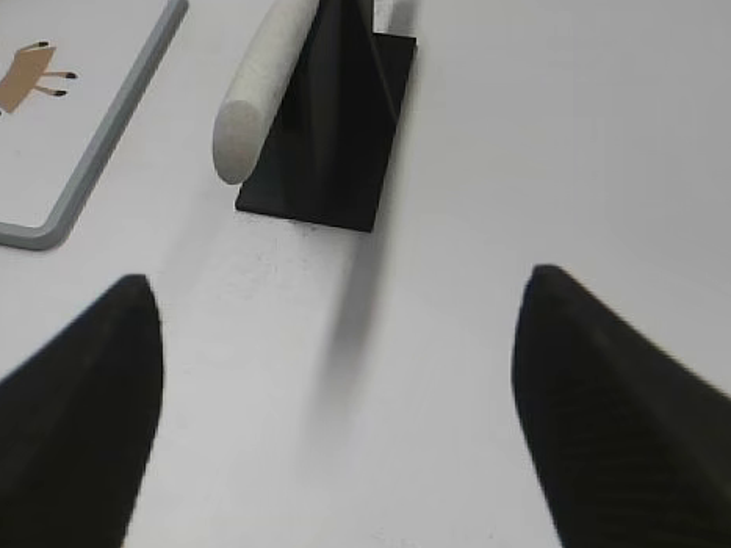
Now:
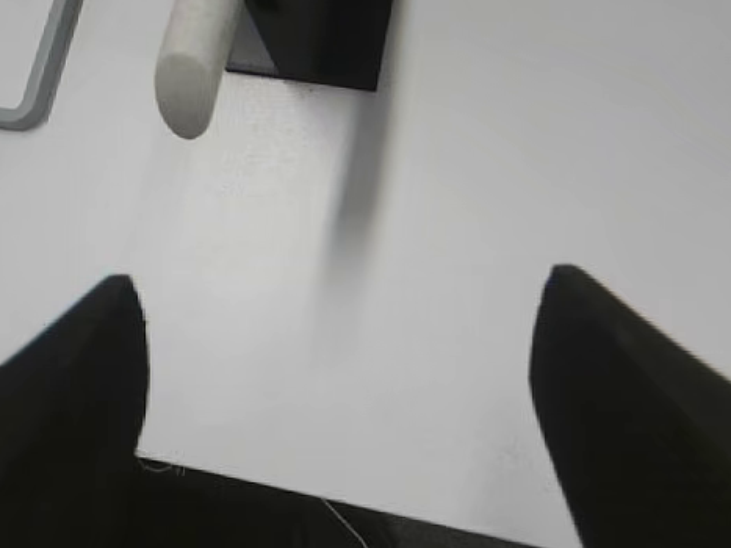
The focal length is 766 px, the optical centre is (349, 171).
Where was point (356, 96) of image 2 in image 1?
[353, 236]
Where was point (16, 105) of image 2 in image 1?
[39, 225]
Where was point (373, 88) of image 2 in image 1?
[369, 230]
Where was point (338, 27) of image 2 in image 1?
[341, 179]
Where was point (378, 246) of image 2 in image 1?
[370, 366]
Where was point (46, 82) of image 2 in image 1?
[70, 208]
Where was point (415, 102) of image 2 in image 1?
[408, 243]
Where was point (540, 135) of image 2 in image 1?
[521, 276]
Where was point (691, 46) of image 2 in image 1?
[645, 212]
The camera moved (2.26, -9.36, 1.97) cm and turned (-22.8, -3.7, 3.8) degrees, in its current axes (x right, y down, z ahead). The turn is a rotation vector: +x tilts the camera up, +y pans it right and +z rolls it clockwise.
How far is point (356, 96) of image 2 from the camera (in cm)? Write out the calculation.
Same point in image 1: (353, 236)
Lens distortion: small
With the camera's turn undone = (353, 236) rotated by (22.8, 3.7, -3.8) degrees = (399, -79)
Shift in y = -79 - 96 = -175 px
Pixels from centre = -79 - 171 = -250 px
Depth = (focal length * move down - pixels from centre * move ahead) / shift = (766 * (-9.36) - (-250) * 1.97) / (-175) = (-7169.76 - (-492.5)) / (-175) = -6677.26 / (-175) = 38.2 cm
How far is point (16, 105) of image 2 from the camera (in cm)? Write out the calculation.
Same point in image 1: (39, 225)
Lens distortion: small
With the camera's turn undone = (39, 225) rotated by (22.8, 3.7, -3.8) degrees = (77, -67)
Shift in y = -67 - 105 = -172 px
Pixels from centre = -67 - 171 = -238 px
Depth = (focal length * move down - pixels from centre * move ahead) / shift = (766 * (-9.36) - (-238) * 1.97) / (-172) = (-7169.76 - (-468.86)) / (-172) = -6700.9 / (-172) = 39.0 cm
